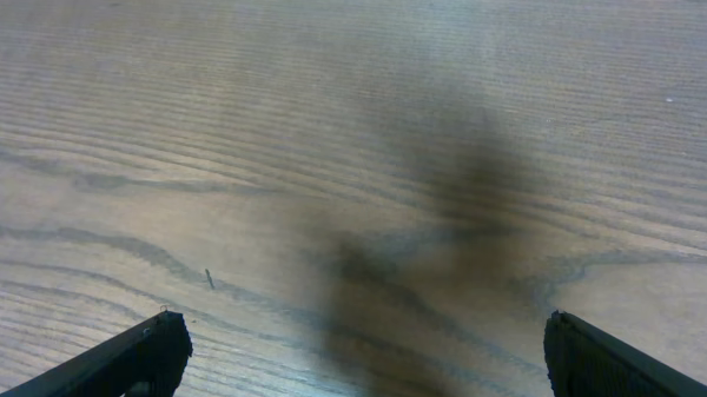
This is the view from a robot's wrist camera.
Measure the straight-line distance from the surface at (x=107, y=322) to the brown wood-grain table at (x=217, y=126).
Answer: It comes to 6 inches.
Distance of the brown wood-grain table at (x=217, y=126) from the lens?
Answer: Close to 11 inches.
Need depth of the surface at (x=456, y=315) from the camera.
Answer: The depth is 8 inches.
